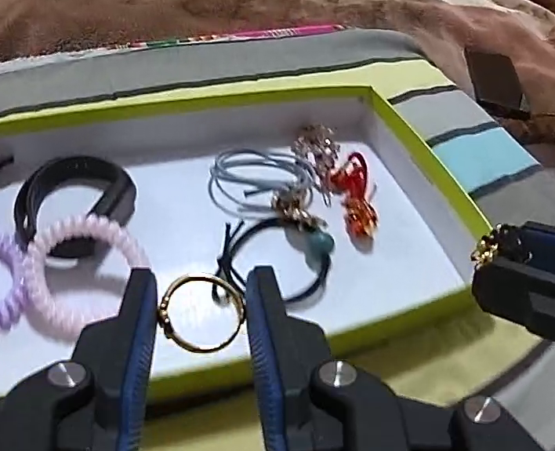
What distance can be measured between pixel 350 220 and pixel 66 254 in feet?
0.467

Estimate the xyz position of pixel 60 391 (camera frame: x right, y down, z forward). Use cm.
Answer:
(-3.6, 3.0, 7.3)

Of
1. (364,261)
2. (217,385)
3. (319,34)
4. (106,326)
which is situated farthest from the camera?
(319,34)

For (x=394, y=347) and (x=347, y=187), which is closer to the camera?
(x=394, y=347)

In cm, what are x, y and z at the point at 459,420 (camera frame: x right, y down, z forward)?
(3.3, 3.4, 7.5)

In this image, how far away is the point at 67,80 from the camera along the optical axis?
0.298m

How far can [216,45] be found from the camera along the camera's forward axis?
356 millimetres

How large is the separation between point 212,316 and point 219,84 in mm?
182

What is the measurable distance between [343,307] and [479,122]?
0.703 ft

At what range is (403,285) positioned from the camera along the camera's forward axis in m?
0.237

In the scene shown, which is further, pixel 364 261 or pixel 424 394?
pixel 364 261

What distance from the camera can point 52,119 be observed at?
0.231 metres

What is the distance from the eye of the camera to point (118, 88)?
0.303 meters

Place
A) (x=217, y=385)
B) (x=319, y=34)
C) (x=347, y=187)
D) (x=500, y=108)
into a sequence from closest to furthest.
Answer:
(x=217, y=385) < (x=347, y=187) < (x=319, y=34) < (x=500, y=108)

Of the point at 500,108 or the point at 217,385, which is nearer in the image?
the point at 217,385

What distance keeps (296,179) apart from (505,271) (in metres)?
0.147

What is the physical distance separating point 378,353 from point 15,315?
0.158 meters

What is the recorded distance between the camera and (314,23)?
0.581 meters

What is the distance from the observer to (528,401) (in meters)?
0.202

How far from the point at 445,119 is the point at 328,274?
0.180 metres

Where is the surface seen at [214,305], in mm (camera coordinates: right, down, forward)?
(-27, 36, 210)

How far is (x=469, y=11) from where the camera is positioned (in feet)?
2.277

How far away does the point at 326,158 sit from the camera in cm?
27.6
